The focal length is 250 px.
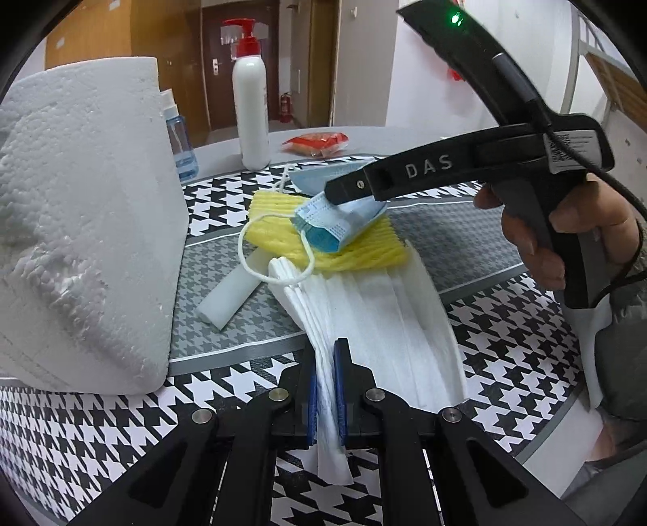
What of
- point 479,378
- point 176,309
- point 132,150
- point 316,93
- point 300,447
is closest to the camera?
point 300,447

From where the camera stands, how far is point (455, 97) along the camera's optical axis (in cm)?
103.8

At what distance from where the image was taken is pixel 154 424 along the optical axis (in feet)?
0.320

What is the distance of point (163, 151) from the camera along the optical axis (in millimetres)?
140

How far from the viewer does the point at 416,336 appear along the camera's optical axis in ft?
0.453

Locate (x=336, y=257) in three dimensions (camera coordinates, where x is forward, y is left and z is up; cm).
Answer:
(15.9, -0.7, 1.5)

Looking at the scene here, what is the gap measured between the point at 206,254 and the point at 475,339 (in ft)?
0.681

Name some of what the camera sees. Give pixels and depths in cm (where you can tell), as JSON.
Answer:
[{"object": "white sheets", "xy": [376, 308], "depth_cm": 14.9}, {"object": "yellow net", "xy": [283, 232]}, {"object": "white foam bar", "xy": [231, 289], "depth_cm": 14.8}, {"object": "houndstooth mat", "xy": [506, 360], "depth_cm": 12.8}, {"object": "big foam block", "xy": [85, 227]}]

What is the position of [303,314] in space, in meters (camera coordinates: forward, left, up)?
(0.128, 0.011, -0.017)

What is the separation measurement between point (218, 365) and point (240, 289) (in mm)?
49

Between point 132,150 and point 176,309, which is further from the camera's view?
point 176,309

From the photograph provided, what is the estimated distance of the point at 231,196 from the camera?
23.8 centimetres

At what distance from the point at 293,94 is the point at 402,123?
2.388 m

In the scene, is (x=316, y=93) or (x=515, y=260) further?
(x=316, y=93)

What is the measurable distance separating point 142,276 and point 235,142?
34.9 cm

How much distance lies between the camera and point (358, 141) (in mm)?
359

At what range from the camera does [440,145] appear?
8.1cm

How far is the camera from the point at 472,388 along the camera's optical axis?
11.8cm
